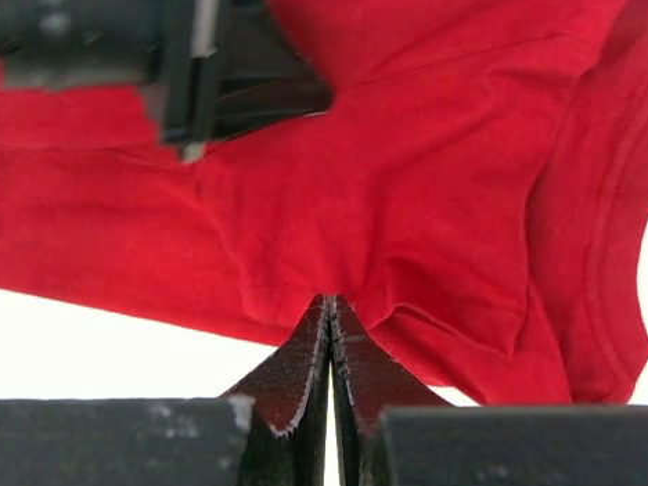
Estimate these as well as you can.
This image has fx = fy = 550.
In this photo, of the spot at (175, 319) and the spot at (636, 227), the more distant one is the spot at (175, 319).
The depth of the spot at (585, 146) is 25.4 centimeters.
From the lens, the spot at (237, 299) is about 34.3 centimeters away.
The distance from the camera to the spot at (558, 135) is 25.4 centimeters.
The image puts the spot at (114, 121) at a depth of 33.5 centimeters.
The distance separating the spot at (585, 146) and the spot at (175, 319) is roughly 27.0 centimeters.
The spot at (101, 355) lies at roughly 40.8 centimeters from the camera.
